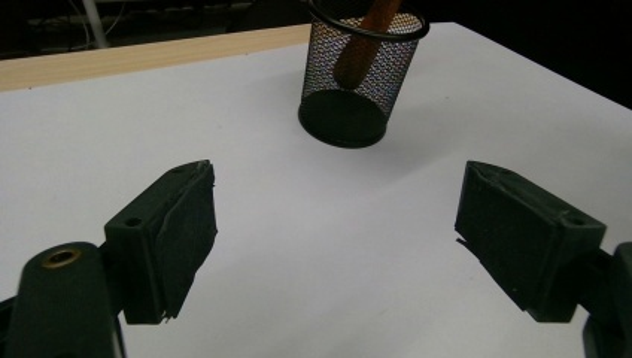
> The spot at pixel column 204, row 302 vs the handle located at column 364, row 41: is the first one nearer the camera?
Yes
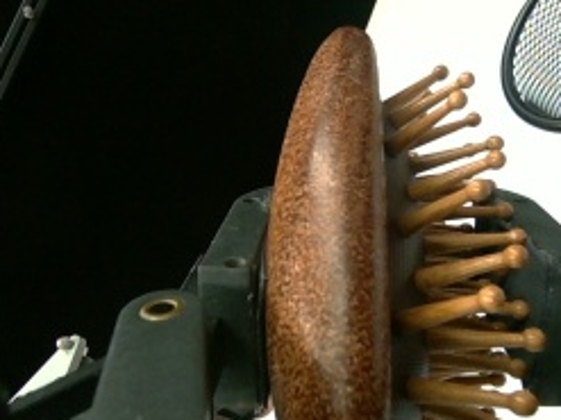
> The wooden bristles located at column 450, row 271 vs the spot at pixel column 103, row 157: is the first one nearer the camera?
Yes
